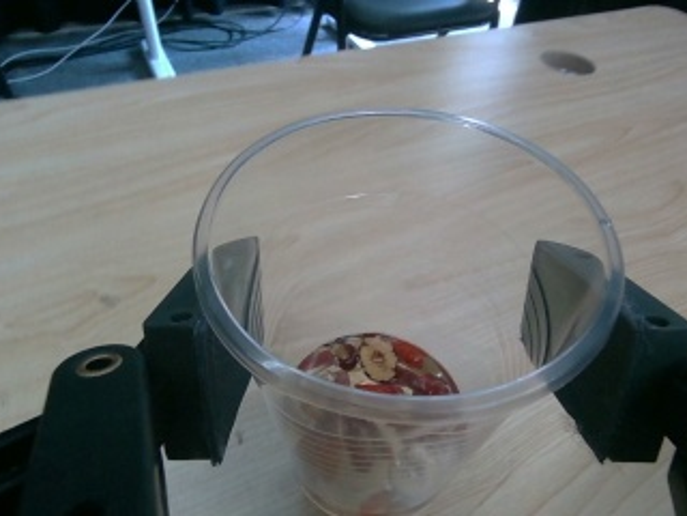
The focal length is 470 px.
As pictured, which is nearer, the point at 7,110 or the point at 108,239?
the point at 108,239

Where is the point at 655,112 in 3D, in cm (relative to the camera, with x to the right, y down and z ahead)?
(25.0, -11.6, 36.5)

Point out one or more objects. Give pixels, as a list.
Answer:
- little red dried fruit [378,364]
- clear plastic cup [370,441]

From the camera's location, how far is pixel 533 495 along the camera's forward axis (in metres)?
0.17

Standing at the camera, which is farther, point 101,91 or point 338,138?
point 101,91

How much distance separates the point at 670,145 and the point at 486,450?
0.29m

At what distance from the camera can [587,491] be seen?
0.545 ft

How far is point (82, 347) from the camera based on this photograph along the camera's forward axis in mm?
196

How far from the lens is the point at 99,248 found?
0.23m

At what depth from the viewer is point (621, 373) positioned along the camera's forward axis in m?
0.07

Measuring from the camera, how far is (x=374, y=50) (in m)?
0.41

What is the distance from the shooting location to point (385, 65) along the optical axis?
0.39m

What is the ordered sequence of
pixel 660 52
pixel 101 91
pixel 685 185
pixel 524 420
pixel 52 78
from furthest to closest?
pixel 52 78 → pixel 660 52 → pixel 101 91 → pixel 685 185 → pixel 524 420

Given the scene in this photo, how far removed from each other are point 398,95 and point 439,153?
28.7 centimetres

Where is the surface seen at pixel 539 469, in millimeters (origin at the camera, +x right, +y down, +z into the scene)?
(73, 79, 171)

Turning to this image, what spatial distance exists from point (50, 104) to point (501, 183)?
13.36 inches

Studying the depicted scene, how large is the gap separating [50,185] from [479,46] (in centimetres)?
37.3

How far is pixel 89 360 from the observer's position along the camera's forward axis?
0.07 metres
